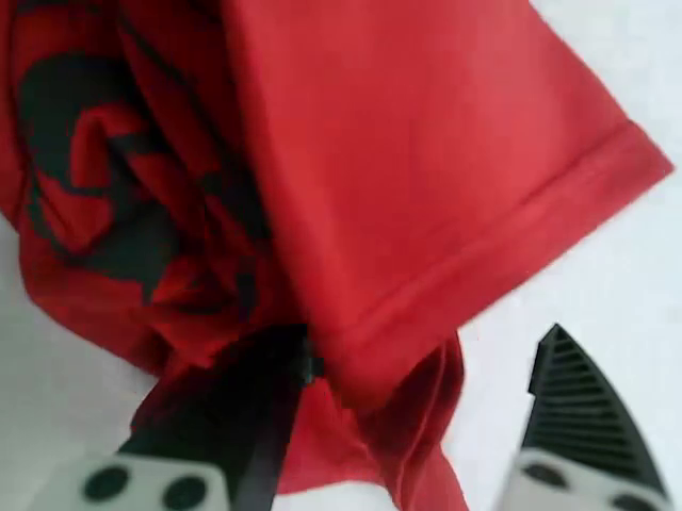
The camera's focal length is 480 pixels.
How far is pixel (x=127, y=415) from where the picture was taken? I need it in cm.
Somewhere near 15.7 cm.
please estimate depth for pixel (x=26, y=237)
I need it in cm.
Somewhere near 13.1 cm.
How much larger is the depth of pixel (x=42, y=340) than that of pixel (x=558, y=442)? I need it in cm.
Pixel (x=42, y=340) sits 6.7 cm further back.
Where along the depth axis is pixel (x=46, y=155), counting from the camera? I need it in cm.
Around 12.1 cm.
